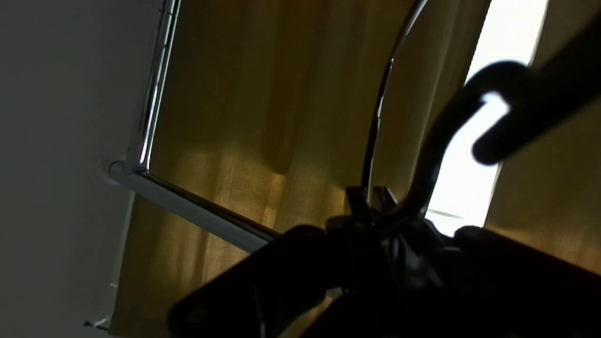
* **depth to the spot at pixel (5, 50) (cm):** 130.3
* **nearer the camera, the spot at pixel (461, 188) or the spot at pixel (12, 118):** spot at pixel (461, 188)
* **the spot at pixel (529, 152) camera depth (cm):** 99.3
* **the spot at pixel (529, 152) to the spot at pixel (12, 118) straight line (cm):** 176.4
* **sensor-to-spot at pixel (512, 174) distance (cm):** 99.2
